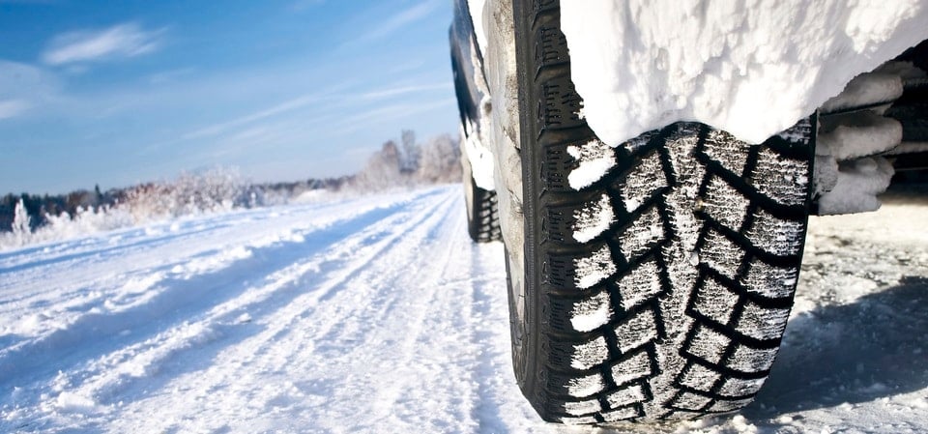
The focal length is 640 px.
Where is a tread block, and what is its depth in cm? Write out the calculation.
Position in the image: (642, 182)
Edges: (623, 205), (659, 154)
Size in pixels = √((659 - 623)² + (205 - 154)²) = 62 px
Real size ≈ 4.2 cm
Distance = focal length × real size / size in pixels = 640 × 4.2 / 62 = 43.4 cm
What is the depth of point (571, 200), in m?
0.436
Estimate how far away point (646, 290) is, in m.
0.444
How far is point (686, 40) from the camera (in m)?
0.402
